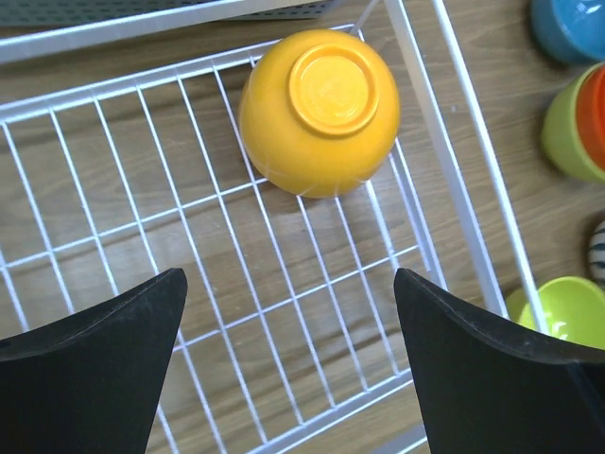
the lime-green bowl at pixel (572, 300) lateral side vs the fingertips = Right.
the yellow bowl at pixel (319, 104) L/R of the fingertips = Right.
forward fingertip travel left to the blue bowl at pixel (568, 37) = 27.8 cm.
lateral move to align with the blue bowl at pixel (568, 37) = 25.4 cm right.
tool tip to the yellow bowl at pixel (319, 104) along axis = 10.7 cm.
